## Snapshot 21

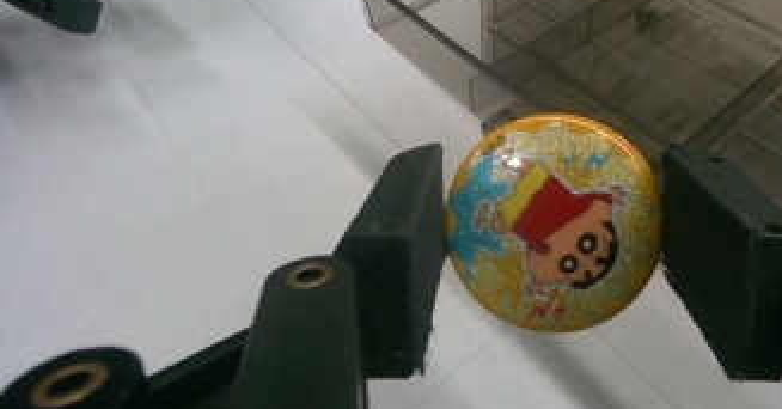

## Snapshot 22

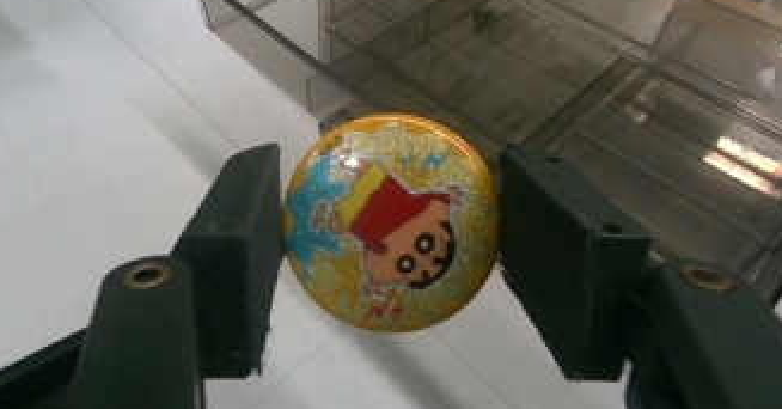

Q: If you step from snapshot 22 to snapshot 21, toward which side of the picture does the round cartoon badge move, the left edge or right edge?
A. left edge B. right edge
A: B.
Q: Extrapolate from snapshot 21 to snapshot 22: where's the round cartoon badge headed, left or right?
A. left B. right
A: A.
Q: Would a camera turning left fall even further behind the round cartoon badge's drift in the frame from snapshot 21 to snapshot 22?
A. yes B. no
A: B.
